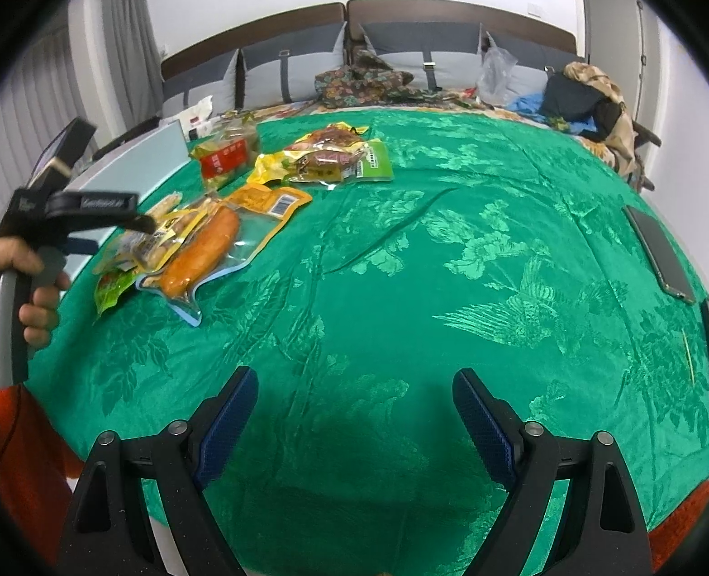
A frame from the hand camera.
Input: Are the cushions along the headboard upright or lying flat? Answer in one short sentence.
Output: The cushions are propped upright against the headboard.
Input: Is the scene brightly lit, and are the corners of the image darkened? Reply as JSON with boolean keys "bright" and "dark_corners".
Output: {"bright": true, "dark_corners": true}
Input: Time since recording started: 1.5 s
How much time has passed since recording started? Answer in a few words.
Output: 1.5 s
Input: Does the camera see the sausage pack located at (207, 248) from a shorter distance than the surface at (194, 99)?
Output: Yes
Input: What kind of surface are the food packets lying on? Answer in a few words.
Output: A bed with a shiny green patterned cover
